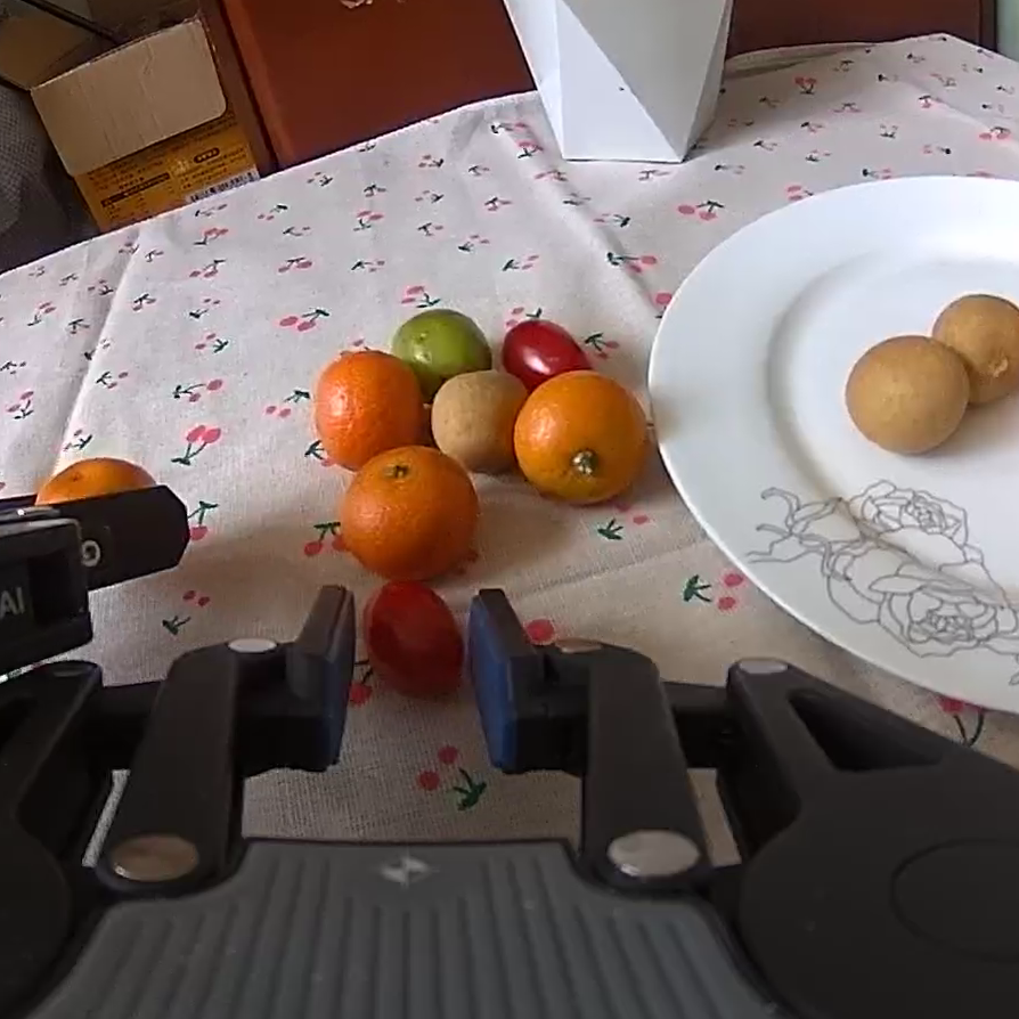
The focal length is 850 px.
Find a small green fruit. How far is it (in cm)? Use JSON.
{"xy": [442, 344], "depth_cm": 22.7}
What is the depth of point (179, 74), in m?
0.50
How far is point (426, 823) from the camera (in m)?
0.15
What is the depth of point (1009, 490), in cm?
15.9
